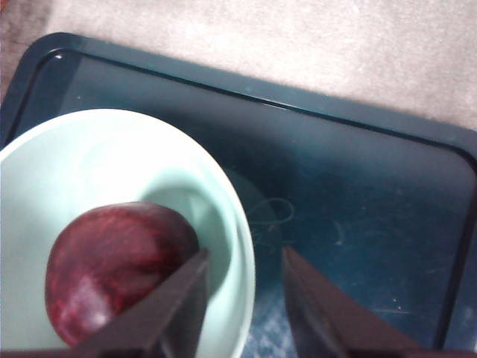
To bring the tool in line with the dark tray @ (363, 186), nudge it right.
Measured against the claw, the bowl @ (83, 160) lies left.
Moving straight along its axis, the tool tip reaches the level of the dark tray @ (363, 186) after 4.3 centimeters.
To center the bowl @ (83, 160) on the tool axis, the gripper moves 7.2 centimeters to the left and 2.5 centimeters up.
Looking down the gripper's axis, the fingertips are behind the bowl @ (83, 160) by 3.9 centimeters.
